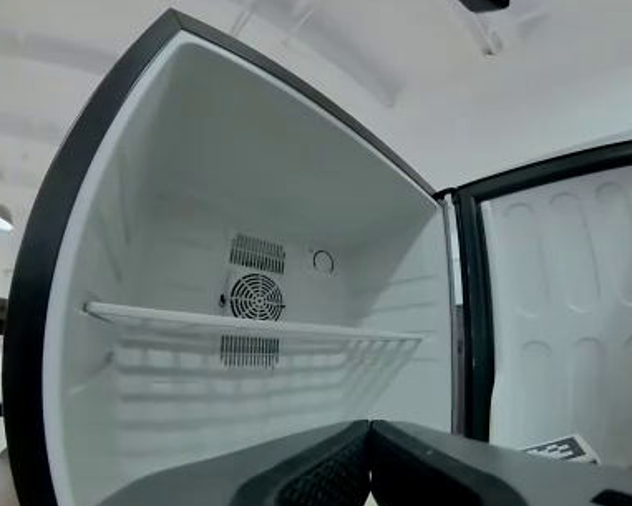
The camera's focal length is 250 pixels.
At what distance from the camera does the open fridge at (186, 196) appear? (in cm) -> ~33 cm
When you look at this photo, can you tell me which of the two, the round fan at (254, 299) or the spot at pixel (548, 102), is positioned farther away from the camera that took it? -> The spot at pixel (548, 102)
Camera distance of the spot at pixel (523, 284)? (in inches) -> ~9 in
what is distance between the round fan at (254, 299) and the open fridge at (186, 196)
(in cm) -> ~17 cm
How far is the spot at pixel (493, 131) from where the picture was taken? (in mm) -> ~1967 mm
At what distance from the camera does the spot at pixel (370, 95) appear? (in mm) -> ~2984 mm
